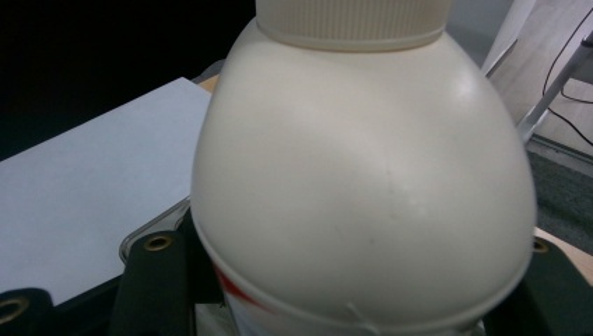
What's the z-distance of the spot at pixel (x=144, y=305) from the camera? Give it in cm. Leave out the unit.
6.0
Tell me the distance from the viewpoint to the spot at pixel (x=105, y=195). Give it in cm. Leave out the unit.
30.9
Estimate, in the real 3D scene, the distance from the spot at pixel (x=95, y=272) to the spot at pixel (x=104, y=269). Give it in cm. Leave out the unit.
0.6
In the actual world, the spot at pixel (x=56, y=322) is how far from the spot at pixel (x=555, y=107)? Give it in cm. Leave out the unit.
190.5
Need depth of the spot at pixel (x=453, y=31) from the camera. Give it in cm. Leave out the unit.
127.7
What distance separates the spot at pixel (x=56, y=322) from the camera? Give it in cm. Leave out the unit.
6.9
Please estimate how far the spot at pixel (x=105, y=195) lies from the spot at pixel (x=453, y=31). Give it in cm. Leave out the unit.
143.0
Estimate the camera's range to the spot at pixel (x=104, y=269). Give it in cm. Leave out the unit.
25.6
